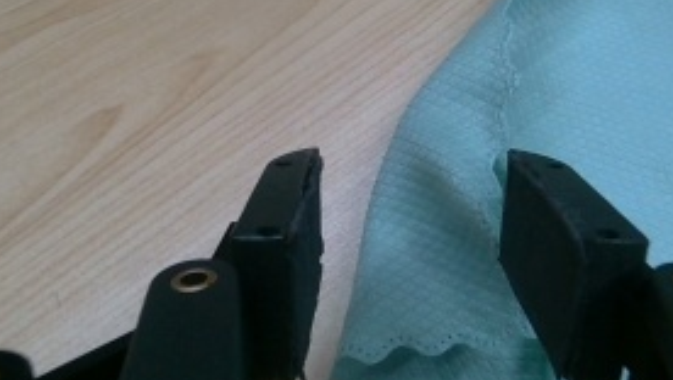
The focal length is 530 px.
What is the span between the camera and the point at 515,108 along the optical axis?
0.534 ft

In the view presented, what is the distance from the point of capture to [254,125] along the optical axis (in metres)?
0.168

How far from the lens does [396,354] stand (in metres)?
0.125

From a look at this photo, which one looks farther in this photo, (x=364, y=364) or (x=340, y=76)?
(x=340, y=76)

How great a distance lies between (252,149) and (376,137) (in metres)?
0.038

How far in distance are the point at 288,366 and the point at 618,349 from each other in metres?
0.047

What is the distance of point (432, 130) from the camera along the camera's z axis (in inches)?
5.64

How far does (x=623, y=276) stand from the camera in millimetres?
70

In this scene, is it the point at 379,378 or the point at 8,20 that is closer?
the point at 379,378

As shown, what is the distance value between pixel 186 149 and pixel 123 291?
0.045 meters

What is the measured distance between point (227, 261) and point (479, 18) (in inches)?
5.45

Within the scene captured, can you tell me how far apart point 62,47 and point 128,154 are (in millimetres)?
56

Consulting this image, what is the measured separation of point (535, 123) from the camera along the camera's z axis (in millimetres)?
160

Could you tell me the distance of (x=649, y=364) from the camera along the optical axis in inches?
2.60

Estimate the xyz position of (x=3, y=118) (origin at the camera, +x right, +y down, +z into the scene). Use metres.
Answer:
(-0.109, -0.024, 0.177)

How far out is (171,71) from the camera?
18.1 centimetres

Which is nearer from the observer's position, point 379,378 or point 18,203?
point 379,378

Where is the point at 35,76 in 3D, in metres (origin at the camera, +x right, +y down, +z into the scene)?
(-0.103, -0.039, 0.185)

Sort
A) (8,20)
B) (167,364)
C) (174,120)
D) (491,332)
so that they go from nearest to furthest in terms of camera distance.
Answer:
(167,364) < (491,332) < (174,120) < (8,20)

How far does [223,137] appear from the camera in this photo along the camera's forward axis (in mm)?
167

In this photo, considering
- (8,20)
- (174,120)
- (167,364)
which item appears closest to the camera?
(167,364)

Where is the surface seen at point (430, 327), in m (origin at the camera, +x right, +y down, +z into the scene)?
(0.020, 0.029, 0.112)

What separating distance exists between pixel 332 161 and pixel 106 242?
0.225 feet
